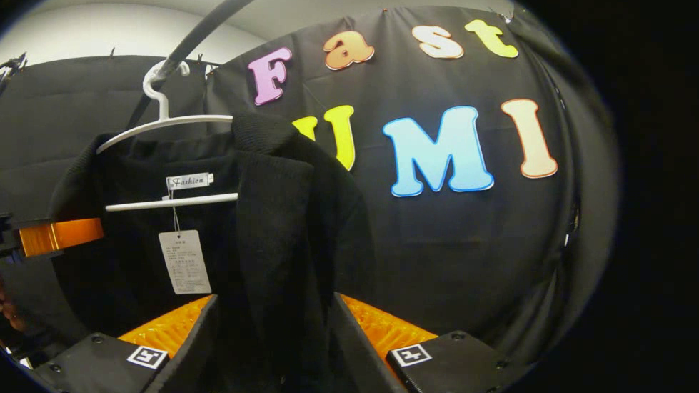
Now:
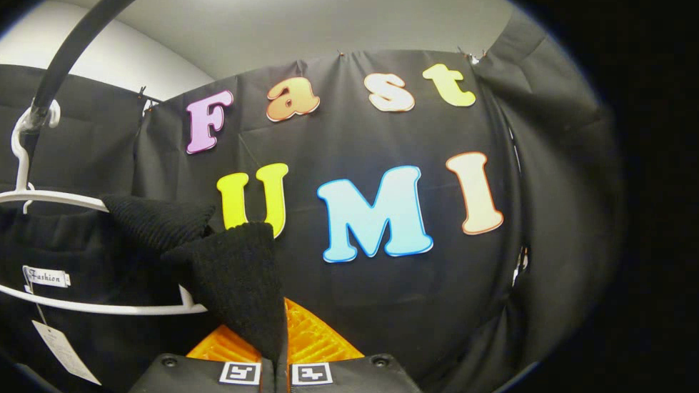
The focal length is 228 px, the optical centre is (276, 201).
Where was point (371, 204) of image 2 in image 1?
[434, 140]
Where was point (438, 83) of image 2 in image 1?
[480, 35]
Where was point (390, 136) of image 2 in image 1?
[444, 80]
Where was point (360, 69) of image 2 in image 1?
[406, 22]
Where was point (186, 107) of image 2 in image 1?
[247, 65]
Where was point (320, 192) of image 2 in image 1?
[385, 130]
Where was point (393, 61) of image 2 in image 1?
[435, 16]
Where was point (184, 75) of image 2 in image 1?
[237, 41]
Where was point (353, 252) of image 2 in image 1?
[420, 187]
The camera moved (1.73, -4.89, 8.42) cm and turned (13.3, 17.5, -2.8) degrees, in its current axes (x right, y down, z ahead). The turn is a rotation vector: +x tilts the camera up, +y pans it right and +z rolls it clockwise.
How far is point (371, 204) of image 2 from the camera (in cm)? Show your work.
In image 1: (434, 140)
Lens distortion: too large to triangulate
Depth by eye ≈ 63.5 cm
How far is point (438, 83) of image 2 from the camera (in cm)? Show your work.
In image 1: (480, 35)
Lens distortion: too large to triangulate
Depth by eye ≈ 61.6 cm
